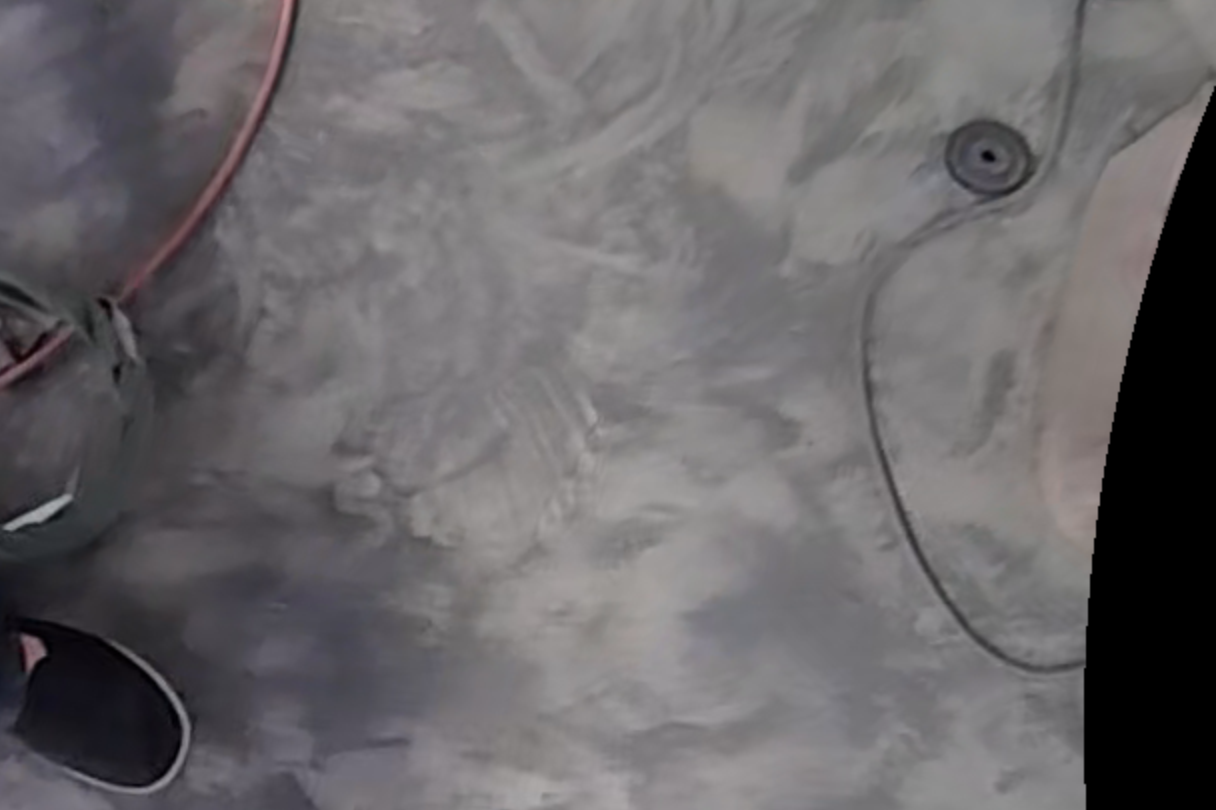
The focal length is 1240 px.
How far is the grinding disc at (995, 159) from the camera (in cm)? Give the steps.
Endpoints: (942, 160), (1036, 161)
Actual size ~ 9.1 cm
Size in pixels = sqrt((1036 - 942)**2 + (161 - 160)**2) = 94 px
Depth = focal length * actual size / size in pixels = 1240 * 9.1 / 94 = 120.0 cm
